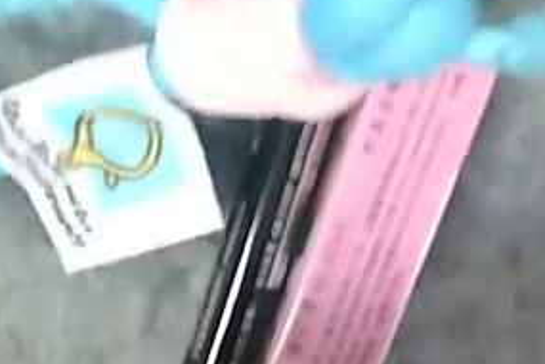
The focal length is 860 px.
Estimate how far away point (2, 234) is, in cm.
13.2
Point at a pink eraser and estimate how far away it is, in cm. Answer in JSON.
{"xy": [373, 276], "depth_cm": 12.1}
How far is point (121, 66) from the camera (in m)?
0.118
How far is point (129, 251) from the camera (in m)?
0.131
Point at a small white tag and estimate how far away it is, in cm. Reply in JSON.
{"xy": [87, 165], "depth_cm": 12.4}
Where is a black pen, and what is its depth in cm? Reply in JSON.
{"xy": [249, 276], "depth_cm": 12.7}
